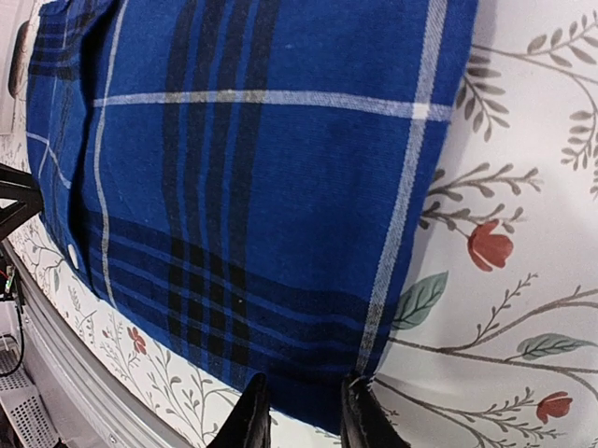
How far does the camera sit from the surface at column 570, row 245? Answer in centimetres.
6.0
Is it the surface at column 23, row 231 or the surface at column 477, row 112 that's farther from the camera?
surface at column 23, row 231
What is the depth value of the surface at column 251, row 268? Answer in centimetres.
8.9
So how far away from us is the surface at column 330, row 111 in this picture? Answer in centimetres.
6.7
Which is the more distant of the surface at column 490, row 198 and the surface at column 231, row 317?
surface at column 231, row 317
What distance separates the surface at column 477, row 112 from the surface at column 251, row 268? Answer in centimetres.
7.4
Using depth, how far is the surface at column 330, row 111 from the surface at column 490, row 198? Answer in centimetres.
4.4
